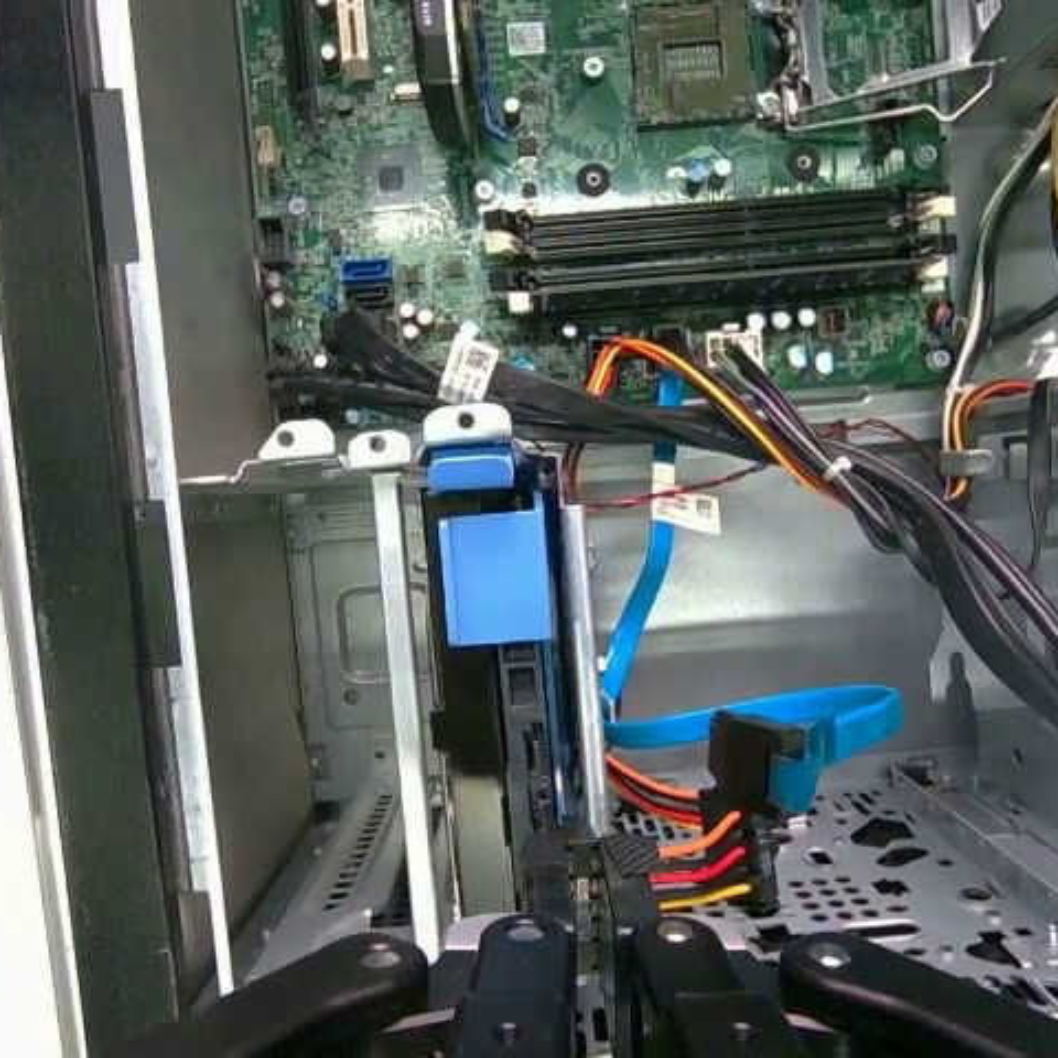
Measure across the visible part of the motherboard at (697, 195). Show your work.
Physical span ~ 23.9 cm
Edges: (256, 195), (940, 195)
Apparent span = 940 - 256 = 684 px
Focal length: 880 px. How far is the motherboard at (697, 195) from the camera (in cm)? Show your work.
Depth = focal length * physical span / apparent span = 880 * 23.9 / 684 = 30.7 cm
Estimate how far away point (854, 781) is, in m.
0.334
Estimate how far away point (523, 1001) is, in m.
0.095
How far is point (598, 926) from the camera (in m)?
0.133
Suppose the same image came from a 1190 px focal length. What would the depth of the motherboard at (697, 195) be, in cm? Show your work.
Depth = focal length * physical span / apparent span = 1190 * 23.9 / 684 = 41.6 cm
